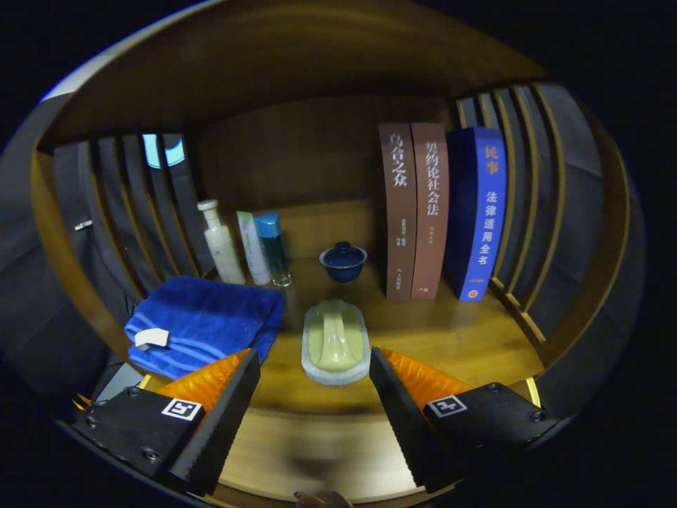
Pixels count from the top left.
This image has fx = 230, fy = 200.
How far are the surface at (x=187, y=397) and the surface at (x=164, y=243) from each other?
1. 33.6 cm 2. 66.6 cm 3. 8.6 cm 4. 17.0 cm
1.
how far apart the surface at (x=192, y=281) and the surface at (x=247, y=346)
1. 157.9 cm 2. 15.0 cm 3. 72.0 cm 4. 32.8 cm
2.
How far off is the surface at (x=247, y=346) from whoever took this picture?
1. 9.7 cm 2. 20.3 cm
2.
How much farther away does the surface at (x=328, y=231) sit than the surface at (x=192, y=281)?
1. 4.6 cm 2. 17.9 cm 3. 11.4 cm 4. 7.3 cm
2.
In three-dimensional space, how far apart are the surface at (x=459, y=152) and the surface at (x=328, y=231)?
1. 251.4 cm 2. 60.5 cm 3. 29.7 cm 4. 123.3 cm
3.
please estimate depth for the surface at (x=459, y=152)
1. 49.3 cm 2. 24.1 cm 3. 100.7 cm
2.
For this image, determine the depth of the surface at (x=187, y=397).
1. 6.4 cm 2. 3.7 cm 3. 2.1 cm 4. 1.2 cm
1.
